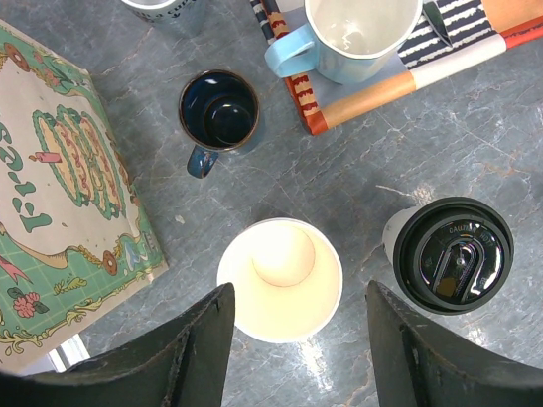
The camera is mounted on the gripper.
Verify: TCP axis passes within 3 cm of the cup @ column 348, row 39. No.
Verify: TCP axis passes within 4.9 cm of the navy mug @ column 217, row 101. No.
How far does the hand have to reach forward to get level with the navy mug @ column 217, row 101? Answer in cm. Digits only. 24.5
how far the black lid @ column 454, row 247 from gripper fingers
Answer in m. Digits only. 0.170
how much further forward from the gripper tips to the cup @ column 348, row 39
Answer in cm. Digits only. 29.7
